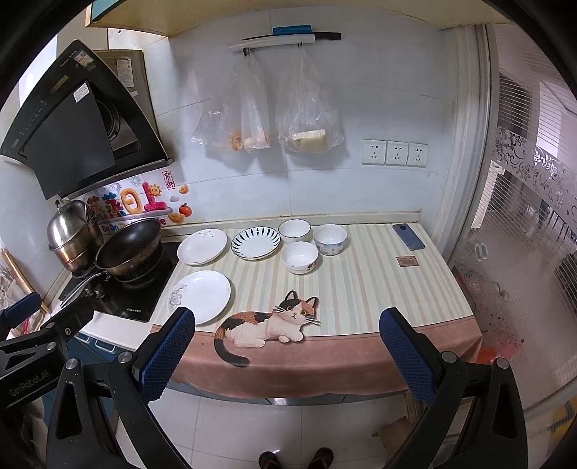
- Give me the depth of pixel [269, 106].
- 56.6 centimeters
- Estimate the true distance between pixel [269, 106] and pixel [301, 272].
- 50.7 centimeters
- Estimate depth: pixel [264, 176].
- 75.0 centimeters
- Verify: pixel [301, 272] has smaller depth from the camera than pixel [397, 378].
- no
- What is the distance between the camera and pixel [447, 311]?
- 49.3 centimeters
